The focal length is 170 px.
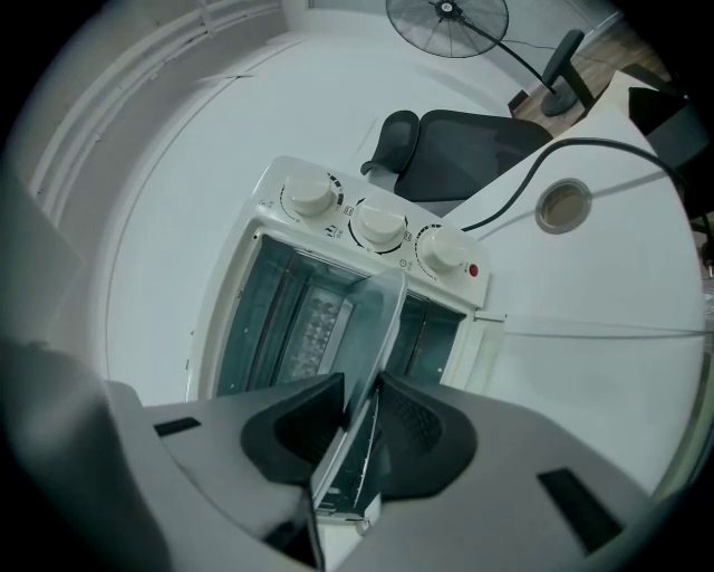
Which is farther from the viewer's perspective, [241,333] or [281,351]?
[281,351]

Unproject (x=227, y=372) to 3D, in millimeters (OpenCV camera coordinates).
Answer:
(-133, 83, 133)

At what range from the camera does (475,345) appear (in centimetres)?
13.7

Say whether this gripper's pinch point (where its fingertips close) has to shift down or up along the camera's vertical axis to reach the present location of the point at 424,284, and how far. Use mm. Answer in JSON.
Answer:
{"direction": "up", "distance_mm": 58}

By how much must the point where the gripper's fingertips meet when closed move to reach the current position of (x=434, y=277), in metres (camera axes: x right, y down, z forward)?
(0.074, -0.064, 0.036)

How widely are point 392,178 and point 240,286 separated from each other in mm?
599

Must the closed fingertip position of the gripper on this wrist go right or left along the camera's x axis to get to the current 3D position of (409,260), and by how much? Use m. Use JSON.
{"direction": "right", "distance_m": 0.050}

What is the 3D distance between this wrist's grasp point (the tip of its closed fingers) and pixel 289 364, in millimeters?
305

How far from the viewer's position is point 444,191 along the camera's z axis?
1.207ft

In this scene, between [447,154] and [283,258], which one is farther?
[447,154]

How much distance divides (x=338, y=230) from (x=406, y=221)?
0.062 metres

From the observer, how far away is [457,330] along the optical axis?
0.527 feet

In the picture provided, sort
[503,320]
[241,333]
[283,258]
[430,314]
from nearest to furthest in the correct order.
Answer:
[503,320]
[241,333]
[283,258]
[430,314]

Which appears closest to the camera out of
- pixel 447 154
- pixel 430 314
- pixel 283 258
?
pixel 283 258

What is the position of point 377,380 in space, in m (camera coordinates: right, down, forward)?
(0.011, 0.056, 0.096)

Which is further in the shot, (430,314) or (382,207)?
(430,314)

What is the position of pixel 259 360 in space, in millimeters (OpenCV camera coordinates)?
(-122, 86, 178)

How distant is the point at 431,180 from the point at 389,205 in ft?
1.317

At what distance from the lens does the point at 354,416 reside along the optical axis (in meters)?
0.094

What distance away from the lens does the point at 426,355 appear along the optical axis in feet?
0.658

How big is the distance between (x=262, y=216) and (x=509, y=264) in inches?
10.08

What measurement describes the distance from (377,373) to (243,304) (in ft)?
0.436

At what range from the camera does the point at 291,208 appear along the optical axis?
12.6cm

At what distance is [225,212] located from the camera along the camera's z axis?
49.6 cm

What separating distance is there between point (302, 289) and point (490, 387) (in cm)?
33.3

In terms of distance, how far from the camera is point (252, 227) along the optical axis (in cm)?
12.3

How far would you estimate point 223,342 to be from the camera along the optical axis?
4.70 inches
